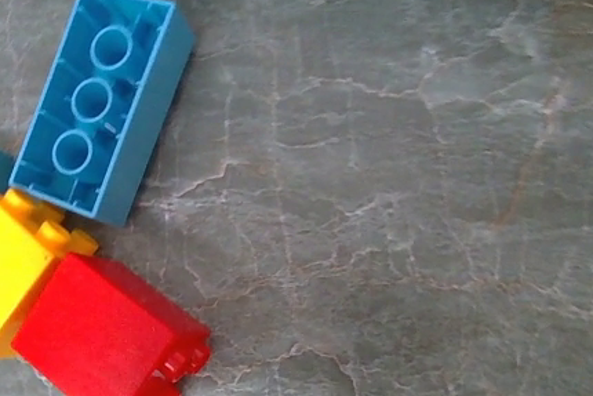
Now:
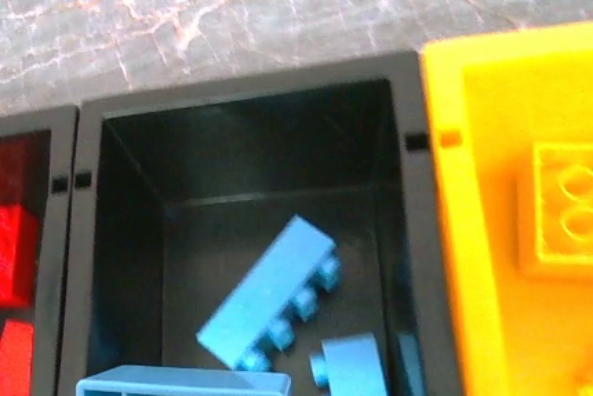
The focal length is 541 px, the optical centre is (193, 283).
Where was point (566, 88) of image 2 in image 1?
out of view
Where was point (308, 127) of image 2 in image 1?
out of view
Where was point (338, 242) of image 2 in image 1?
out of view
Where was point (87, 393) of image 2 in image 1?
moved
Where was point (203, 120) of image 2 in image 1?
out of view
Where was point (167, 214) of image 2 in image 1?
out of view
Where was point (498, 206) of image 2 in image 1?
out of view
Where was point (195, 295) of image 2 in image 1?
out of view
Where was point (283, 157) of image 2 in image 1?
out of view
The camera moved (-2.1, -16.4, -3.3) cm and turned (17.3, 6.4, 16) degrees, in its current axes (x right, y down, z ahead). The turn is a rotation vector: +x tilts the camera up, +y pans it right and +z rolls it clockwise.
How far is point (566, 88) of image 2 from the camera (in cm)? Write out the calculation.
In image 1: out of view, so can't triangulate
Depth by eye ~ 18.0 cm
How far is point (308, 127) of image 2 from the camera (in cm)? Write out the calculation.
In image 1: out of view, so can't triangulate
Depth by eye ~ 20.3 cm
